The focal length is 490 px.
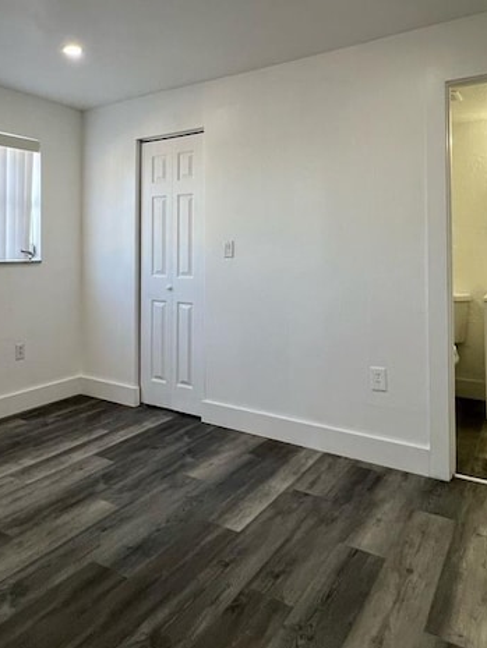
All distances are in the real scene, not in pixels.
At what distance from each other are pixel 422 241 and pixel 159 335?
6.76ft

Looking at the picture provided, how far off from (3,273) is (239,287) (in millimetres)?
1796

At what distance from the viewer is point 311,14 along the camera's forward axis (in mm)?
2383

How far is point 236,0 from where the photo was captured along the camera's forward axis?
2.19 metres

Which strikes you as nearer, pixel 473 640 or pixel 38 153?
pixel 473 640

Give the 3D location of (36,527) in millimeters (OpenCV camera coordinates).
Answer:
(-946, 895, 2259)

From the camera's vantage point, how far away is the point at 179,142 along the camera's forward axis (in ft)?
11.8

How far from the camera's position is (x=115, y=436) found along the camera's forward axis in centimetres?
335

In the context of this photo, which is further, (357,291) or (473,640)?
(357,291)

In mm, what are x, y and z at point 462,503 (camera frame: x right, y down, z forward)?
(1036, 833, 2695)

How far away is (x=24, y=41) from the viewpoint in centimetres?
248

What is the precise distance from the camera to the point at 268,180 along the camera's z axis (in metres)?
3.20

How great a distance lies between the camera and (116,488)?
2654mm

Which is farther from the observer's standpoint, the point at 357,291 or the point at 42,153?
the point at 42,153

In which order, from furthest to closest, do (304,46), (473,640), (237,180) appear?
1. (237,180)
2. (304,46)
3. (473,640)

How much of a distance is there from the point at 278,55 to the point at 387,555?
2728 millimetres

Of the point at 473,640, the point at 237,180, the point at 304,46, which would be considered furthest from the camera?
the point at 237,180

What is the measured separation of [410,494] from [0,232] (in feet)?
10.4

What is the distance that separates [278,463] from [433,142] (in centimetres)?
202

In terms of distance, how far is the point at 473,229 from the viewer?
14.5 ft

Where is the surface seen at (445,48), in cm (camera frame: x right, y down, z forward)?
(109, -152, 259)

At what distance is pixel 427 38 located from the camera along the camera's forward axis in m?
2.62

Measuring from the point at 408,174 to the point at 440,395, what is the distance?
1.22 metres
